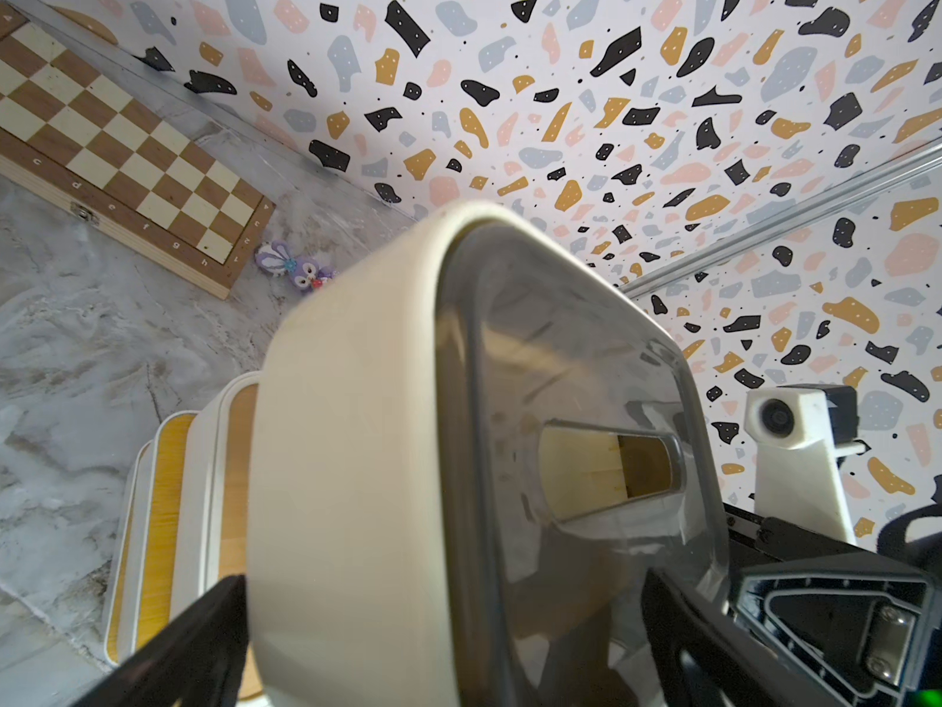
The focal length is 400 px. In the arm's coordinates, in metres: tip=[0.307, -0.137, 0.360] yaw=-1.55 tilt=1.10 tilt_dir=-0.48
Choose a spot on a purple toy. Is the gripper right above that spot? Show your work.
Purple toy: pixel (275, 261)
Spot straight below the gripper: (164, 570)
Offset right in the picture ≈ 0.026 m
Offset up in the picture ≈ 0.292 m
Picture right, in the arm's axes = (cos(yaw), sin(yaw)) = (cos(-1.55), sin(-1.55)) = (0.021, -1.000)
Picture up, in the arm's axes = (-sin(yaw), cos(yaw)) = (1.000, 0.021)
Move = offset right * picture right + offset up * picture up = 0.026 * (0.021, -1.000) + 0.292 * (1.000, 0.021) = (0.293, -0.020) m
Goal = tip + move = (0.307, -0.137) + (0.293, -0.020) = (0.600, -0.157) m
Distance to move = sqrt(0.293^2 + (-0.020)^2) = 0.294 m
Lined up (within 0.02 m)? 0.294 >= 0.02, so no
